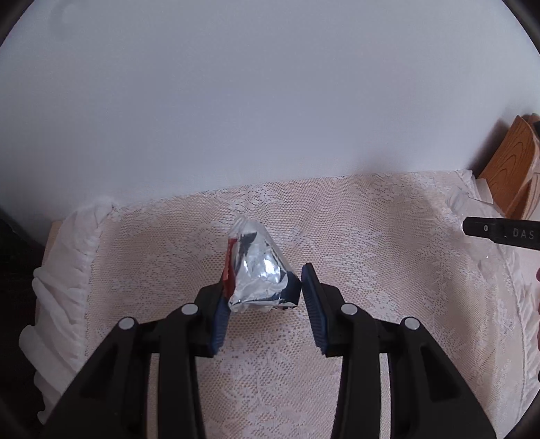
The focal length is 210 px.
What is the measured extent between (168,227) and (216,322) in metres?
0.155

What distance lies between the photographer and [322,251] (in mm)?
201

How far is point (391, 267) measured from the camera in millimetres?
194

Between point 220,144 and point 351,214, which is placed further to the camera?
point 351,214

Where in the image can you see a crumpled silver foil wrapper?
(255, 268)

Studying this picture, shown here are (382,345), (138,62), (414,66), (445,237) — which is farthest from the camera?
(445,237)

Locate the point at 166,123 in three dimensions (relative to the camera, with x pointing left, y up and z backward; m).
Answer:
(0.087, 0.081, -0.152)

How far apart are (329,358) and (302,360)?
0.077ft

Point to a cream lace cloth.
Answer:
(376, 236)

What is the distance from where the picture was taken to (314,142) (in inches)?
7.80

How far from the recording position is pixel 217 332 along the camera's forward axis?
2.94 inches

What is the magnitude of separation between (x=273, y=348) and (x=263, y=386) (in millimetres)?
34

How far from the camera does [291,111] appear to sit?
168 millimetres

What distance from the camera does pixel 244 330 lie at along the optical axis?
6.12 inches

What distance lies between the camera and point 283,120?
174 mm

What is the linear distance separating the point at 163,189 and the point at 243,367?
0.620ft

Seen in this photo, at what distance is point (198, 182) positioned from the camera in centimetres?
21.1

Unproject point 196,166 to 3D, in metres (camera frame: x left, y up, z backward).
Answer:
(0.072, 0.052, -0.195)

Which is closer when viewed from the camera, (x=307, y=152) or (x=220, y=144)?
(x=220, y=144)
